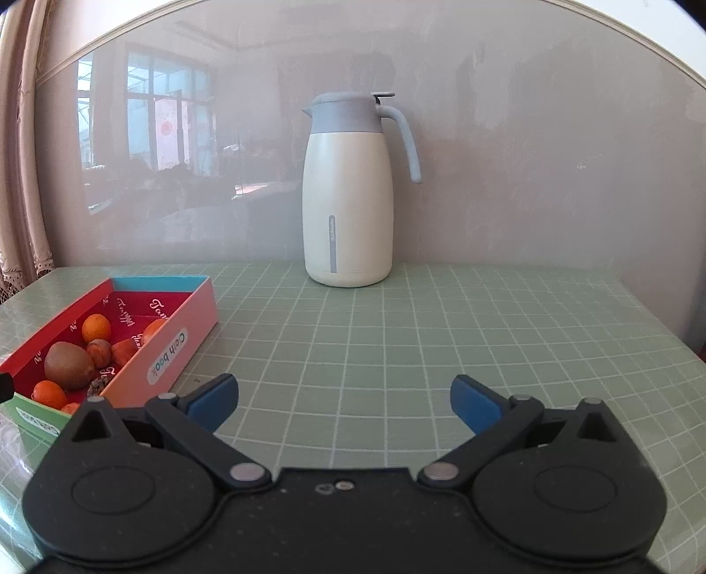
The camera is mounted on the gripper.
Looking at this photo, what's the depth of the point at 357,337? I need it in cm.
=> approximately 34.6 cm
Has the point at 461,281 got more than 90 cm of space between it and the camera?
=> nope
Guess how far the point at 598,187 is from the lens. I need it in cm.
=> approximately 45.5 cm
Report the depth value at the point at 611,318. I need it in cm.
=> approximately 35.2 cm
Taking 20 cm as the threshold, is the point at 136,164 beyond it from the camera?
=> yep
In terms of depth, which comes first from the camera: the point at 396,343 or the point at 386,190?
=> the point at 396,343
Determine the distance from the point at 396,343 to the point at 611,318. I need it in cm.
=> approximately 32.5 cm
